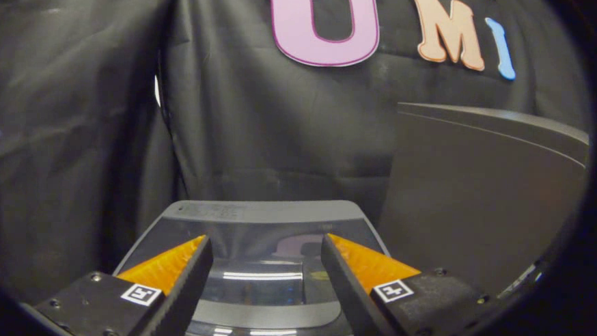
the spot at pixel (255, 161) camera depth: 50.9 cm
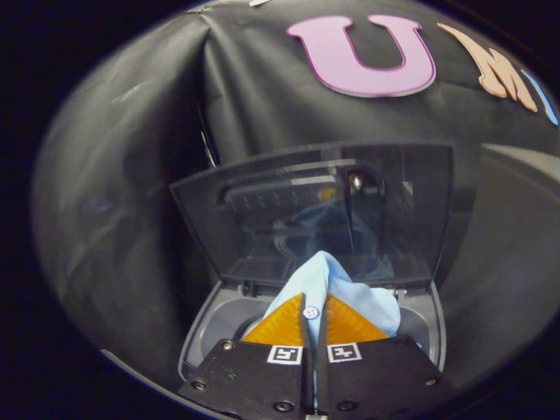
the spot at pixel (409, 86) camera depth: 21.2 cm
